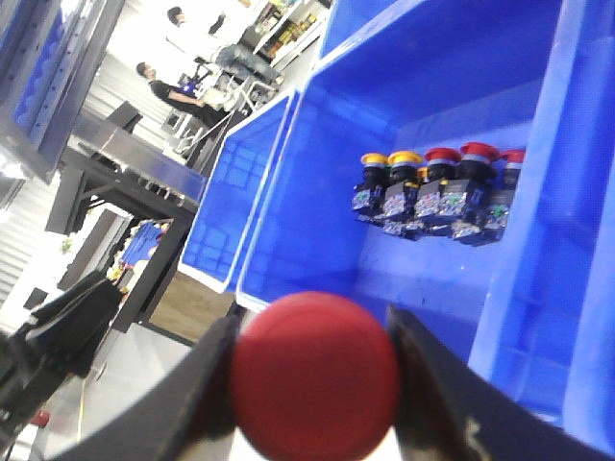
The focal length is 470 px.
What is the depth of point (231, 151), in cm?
107.7
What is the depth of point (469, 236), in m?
0.47
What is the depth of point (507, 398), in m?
0.07
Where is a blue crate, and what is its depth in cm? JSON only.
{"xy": [229, 210], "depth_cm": 107.5}
